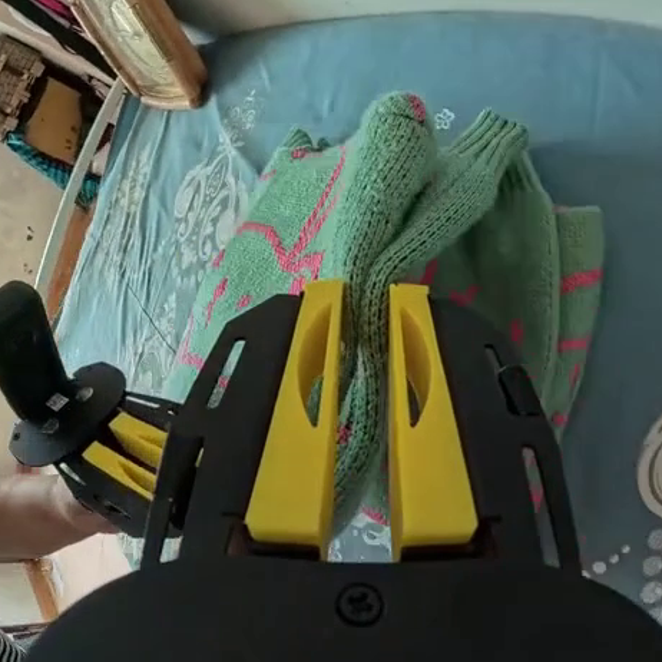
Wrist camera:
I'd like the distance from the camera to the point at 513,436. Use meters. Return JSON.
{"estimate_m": 0.073}
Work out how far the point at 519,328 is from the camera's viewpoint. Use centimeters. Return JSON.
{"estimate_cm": 23.7}
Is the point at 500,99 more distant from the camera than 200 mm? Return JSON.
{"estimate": true}
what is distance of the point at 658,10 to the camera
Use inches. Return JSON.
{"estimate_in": 7.5}
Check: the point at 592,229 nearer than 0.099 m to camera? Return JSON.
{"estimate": false}
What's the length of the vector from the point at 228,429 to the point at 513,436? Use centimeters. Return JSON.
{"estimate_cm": 5.6}
